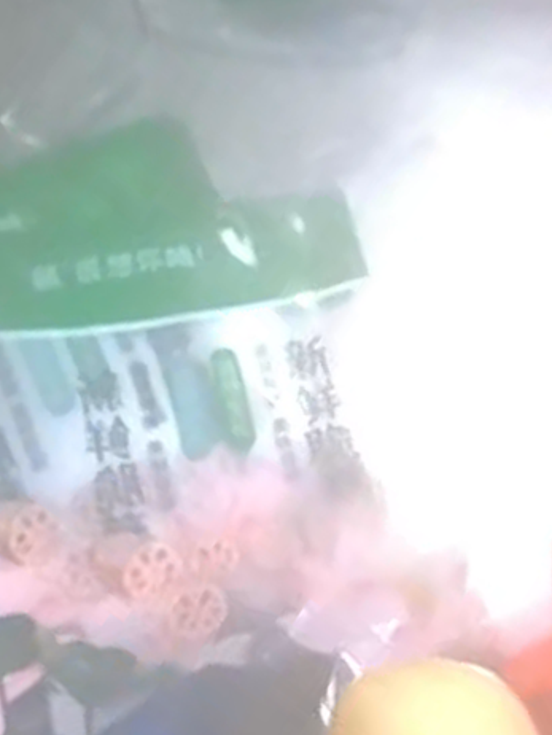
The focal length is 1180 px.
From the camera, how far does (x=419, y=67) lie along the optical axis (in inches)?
26.26

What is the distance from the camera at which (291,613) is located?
1.739 ft

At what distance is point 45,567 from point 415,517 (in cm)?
17.6

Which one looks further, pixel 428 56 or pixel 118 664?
pixel 428 56

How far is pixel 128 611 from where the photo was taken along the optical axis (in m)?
0.541

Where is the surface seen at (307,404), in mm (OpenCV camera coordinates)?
(16, 19, 593)

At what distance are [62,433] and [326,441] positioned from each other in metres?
0.130

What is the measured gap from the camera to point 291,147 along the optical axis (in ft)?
2.119

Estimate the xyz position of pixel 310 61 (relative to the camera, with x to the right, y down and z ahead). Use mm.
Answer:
(19, -172, 664)

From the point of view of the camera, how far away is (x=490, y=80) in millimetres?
670

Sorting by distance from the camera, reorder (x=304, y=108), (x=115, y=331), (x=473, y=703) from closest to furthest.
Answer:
(x=473, y=703) → (x=115, y=331) → (x=304, y=108)

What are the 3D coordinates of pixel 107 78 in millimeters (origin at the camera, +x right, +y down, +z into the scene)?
(-95, -162, 657)

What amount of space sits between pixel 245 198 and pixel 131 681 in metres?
0.260

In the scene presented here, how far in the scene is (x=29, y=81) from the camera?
0.655 m

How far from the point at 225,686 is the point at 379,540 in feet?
0.328

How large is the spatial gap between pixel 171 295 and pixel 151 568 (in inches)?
5.65

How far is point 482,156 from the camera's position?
0.659 m

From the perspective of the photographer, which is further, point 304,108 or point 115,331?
point 304,108

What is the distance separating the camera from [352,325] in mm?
613

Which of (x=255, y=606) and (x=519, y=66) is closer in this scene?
(x=255, y=606)

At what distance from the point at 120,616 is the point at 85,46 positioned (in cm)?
32.5

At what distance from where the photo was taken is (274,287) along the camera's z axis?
0.619 metres

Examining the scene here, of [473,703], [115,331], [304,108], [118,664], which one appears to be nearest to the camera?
[473,703]
